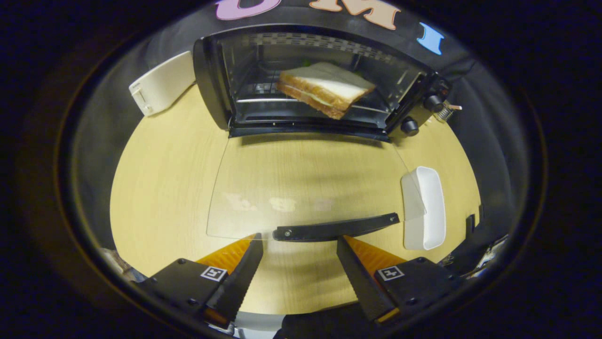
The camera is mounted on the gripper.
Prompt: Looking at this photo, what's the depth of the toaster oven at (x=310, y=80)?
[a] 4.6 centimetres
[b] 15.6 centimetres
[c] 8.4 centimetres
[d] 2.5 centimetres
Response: [b]

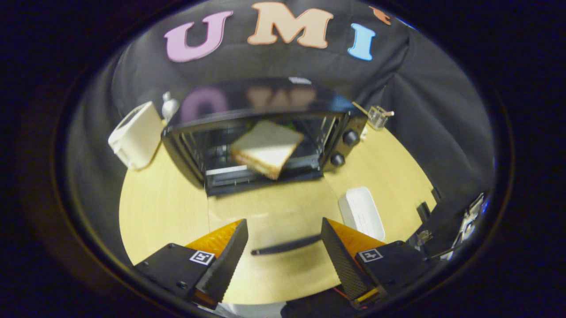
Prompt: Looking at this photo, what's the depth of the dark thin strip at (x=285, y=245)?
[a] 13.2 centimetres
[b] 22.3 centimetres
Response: [b]

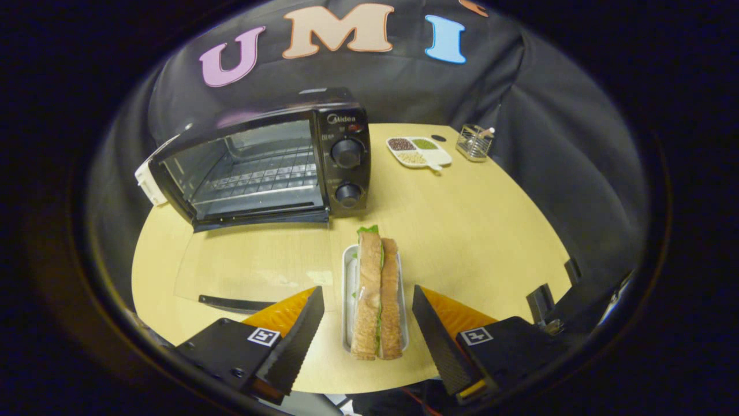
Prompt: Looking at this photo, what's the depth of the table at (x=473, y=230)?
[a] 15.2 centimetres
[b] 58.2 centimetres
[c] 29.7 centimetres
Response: [c]

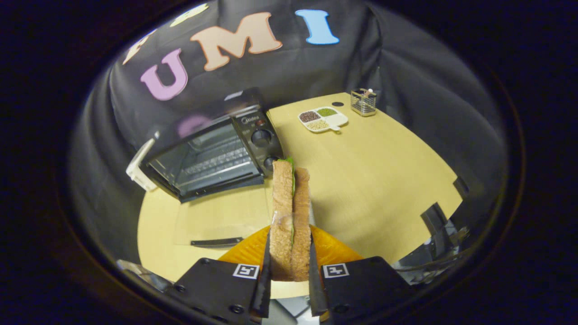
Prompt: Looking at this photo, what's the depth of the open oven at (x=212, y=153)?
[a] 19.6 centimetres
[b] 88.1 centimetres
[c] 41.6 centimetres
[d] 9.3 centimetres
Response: [c]

